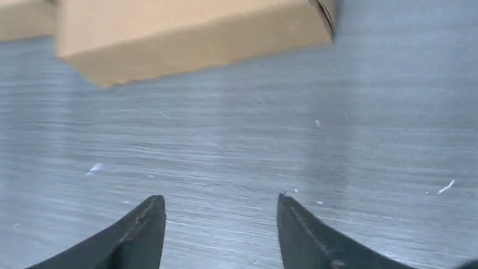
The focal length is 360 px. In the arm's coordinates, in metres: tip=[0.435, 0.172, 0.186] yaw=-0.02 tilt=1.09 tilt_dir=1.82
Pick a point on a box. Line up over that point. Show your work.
Box: pixel (161, 3)
Where the gripper would land: (314, 206)
Offset right in the image ~ -0.101 m
Offset up in the image ~ 0.166 m
Image right, in the arm's axes = (cos(yaw), sin(yaw)) = (cos(-0.02), sin(-0.02)) = (1.000, -0.020)
Image up, in the arm's axes = (-sin(yaw), cos(yaw)) = (0.020, 1.000)
Move = offset right * image right + offset up * image up = -0.101 * (1.000, -0.020) + 0.166 * (0.020, 1.000) = (-0.098, 0.168) m
Target = tip + move = (0.435, 0.172) + (-0.098, 0.168) = (0.337, 0.340) m
Length of the move = sqrt((-0.098)**2 + 0.168**2) = 0.194 m
Already lined up (within 0.02 m)? 0.194 >= 0.02, so no
